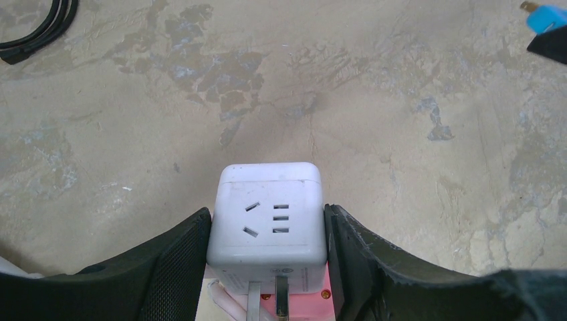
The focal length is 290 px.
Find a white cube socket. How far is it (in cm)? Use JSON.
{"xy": [266, 241], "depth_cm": 13.1}
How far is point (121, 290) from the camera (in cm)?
6.4
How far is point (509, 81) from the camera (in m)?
0.357
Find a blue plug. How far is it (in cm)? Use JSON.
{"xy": [548, 16], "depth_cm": 22.0}
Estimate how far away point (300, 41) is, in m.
0.339
